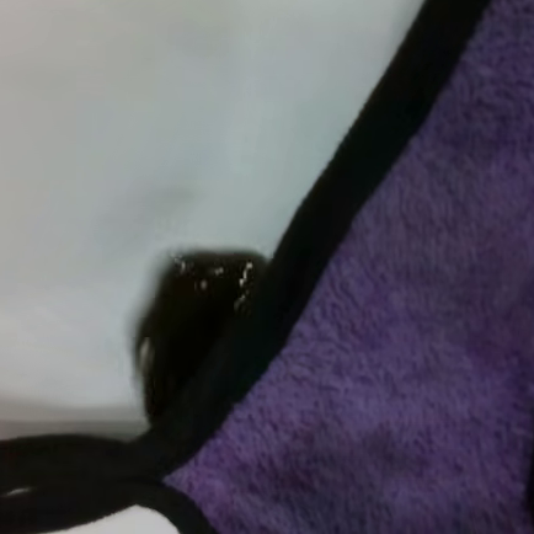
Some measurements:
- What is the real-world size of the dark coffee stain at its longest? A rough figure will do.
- 3 centimetres
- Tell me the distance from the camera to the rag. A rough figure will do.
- 14 centimetres
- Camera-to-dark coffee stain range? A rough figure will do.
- 14 centimetres
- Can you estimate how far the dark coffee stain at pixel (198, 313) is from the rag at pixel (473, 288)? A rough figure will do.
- 5 centimetres
